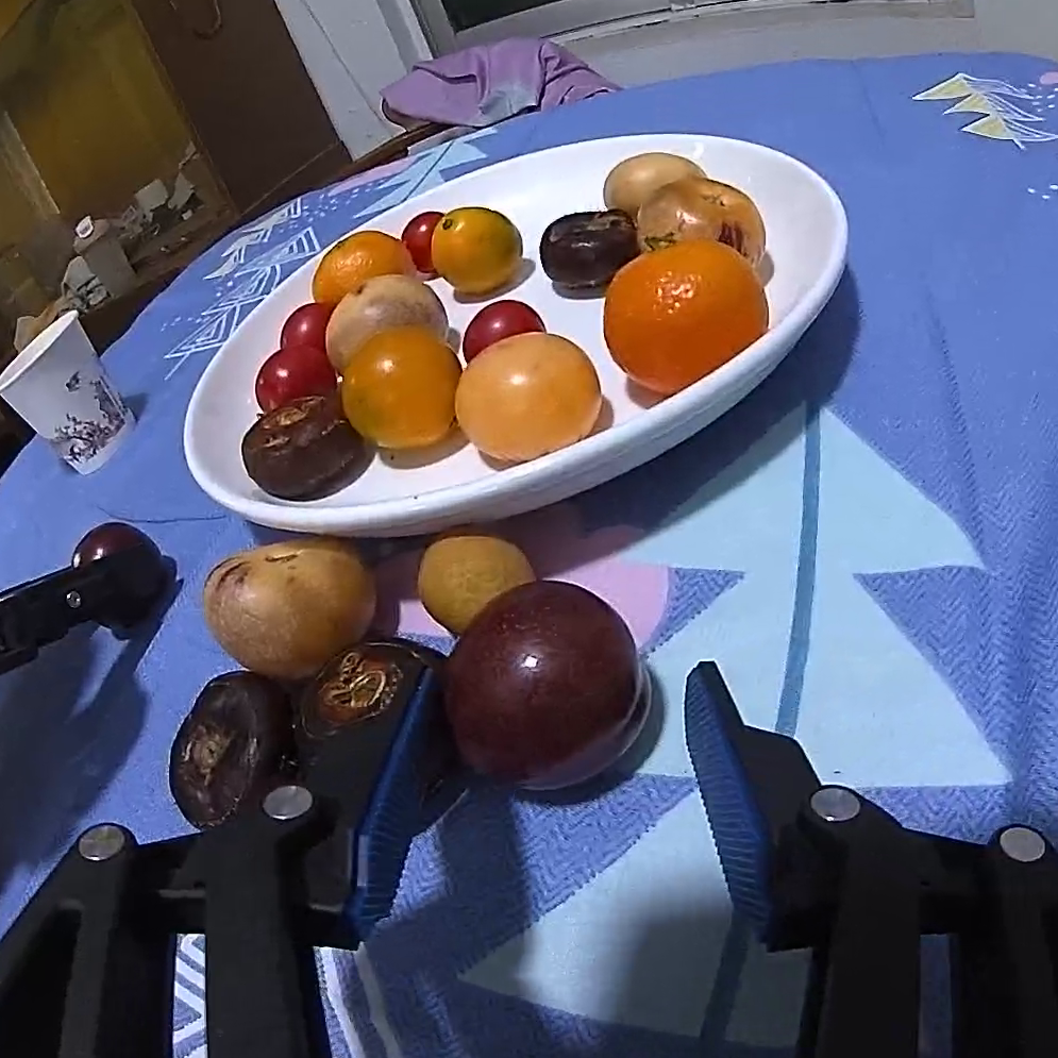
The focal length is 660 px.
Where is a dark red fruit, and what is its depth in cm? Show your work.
Pixel: (505, 318)
Opposite edges: (462, 340), (534, 310)
Span in the image = √((534 − 462)² + (340 − 310)²) = 78 px
True span ≈ 2.4 cm
Distance = focal length × true span / span in the image = 660 × 2.4 / 78 = 20.3 cm
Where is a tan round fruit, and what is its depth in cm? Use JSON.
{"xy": [286, 606], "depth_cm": 14.0}
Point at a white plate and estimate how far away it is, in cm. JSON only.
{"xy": [535, 184], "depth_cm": 30.3}
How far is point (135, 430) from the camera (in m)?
0.334
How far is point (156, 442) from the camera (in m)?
0.307
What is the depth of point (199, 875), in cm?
6.6
